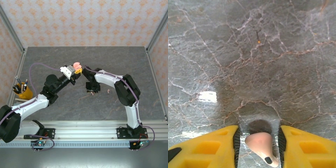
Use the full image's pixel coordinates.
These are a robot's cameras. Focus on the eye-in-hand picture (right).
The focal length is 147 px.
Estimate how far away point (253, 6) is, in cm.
6.4
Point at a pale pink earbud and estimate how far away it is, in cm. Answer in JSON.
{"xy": [259, 143], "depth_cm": 8.6}
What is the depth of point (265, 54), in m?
0.072
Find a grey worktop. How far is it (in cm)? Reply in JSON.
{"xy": [287, 44], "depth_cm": 6.9}
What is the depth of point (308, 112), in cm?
8.4
